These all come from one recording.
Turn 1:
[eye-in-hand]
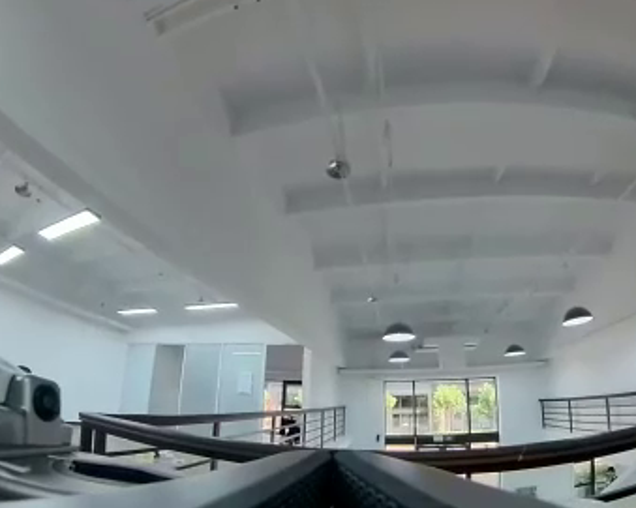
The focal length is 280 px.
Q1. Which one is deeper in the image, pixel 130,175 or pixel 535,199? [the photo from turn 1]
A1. Pixel 535,199

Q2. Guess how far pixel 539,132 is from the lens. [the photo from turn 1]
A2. About 2.44 m

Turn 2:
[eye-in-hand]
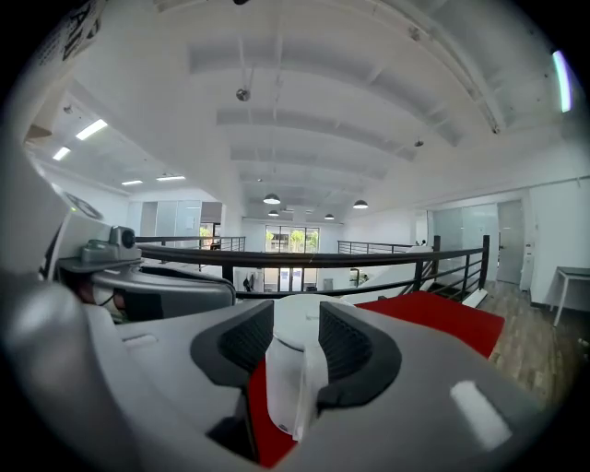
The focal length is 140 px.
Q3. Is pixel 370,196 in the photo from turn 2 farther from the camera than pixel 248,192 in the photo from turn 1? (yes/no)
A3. Yes

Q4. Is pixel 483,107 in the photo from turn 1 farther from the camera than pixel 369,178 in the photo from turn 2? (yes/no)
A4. No

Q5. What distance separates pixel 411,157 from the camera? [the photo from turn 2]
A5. About 3.14 m

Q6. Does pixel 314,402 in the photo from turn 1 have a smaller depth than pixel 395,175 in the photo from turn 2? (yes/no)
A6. No

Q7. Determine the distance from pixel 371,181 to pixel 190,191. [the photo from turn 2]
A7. About 7.27 m

